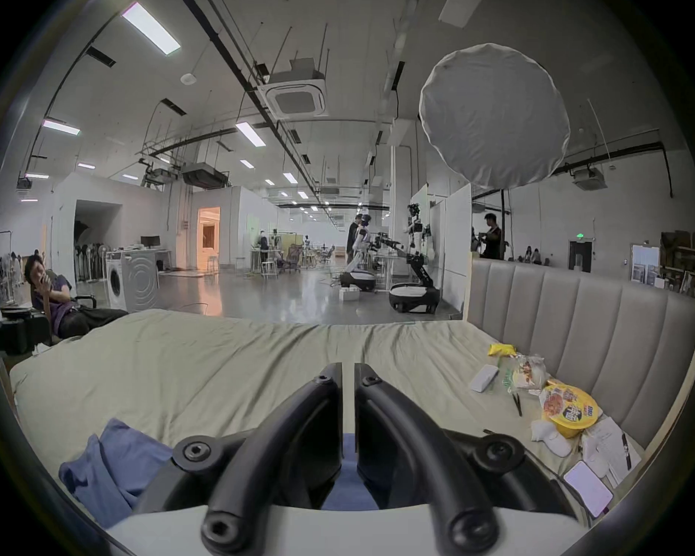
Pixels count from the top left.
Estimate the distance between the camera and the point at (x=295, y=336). approximately 0.857 m
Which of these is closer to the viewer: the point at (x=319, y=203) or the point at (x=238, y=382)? the point at (x=238, y=382)
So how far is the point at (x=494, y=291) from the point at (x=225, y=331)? approximately 1.231 m
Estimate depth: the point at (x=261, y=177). approximately 7.015 m
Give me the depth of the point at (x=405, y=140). approximately 5.470 m
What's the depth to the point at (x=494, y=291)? approximately 0.805 m
